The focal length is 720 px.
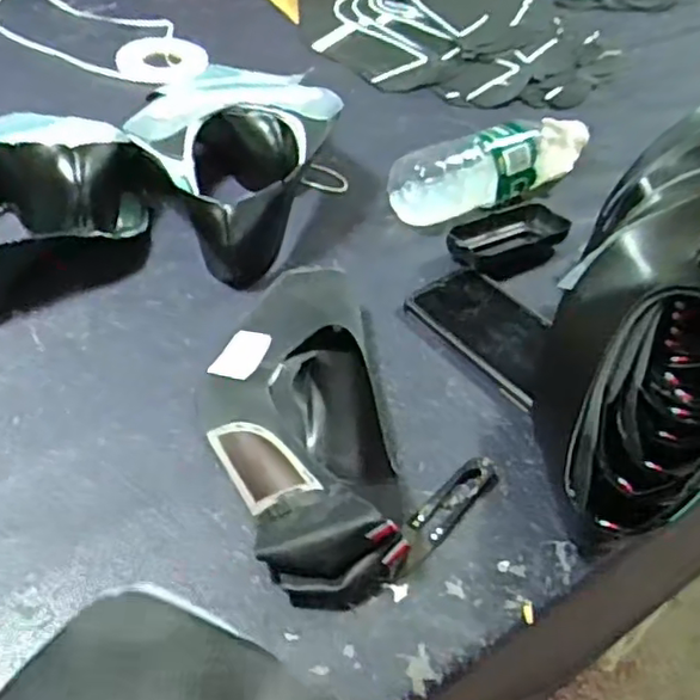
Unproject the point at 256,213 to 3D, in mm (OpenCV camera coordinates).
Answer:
(-72, -105, 559)

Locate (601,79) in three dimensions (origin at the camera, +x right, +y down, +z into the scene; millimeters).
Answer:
(311, -334, 895)

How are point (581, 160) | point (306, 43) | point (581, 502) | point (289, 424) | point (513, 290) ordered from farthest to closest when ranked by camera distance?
1. point (306, 43)
2. point (581, 160)
3. point (513, 290)
4. point (289, 424)
5. point (581, 502)

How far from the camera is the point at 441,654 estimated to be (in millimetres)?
385

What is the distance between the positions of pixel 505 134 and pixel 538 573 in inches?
16.26

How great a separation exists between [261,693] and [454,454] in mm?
233

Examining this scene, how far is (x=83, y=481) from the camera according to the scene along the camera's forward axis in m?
0.440

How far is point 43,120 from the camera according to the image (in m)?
0.714

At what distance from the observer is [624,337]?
1.439ft

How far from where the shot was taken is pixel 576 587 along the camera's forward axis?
0.422 m

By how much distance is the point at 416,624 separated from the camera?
39.6 centimetres

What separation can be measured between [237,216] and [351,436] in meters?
0.202

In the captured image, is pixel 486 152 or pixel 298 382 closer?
pixel 298 382

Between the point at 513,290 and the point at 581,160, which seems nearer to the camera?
the point at 513,290

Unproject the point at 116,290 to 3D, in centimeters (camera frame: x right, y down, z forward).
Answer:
(-18.4, -4.6, 57.0)

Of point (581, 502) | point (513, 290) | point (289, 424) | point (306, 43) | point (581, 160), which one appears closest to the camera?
point (581, 502)

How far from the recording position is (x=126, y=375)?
1.659 ft

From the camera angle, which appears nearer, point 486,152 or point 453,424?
point 453,424

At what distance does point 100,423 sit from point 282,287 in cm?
16.7

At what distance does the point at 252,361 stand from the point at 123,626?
0.845 ft

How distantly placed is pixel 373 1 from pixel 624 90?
33.7 centimetres

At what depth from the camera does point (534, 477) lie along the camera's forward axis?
46.9 centimetres

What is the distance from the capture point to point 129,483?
17.40 inches
